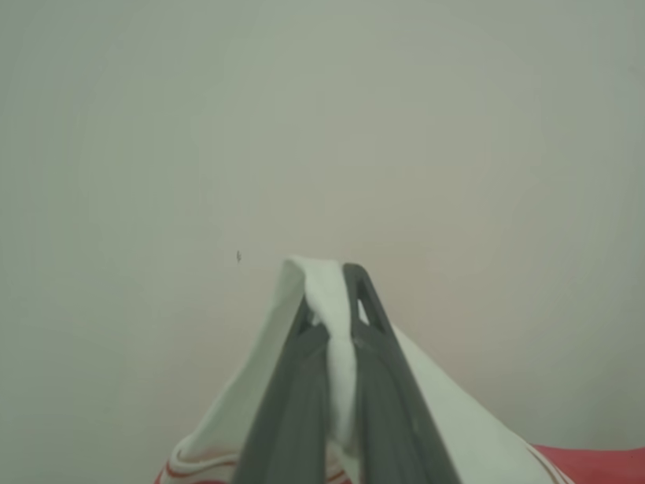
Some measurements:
Q1. I'm checking: the plain pale wall at (57, 122) further than 20 inches from the camera? Answer in JSON.
A1. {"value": false}

Q2. Can you estimate how far the surface at (420, 145) is from the plain pale wall at (57, 122) in inches? Answer in JSON.
A2. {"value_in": 11.5}

Q3. Tell me the distance from the viewpoint to the surface at (264, 210). (in inches) Answer in JSON.
A3. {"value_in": 12.5}

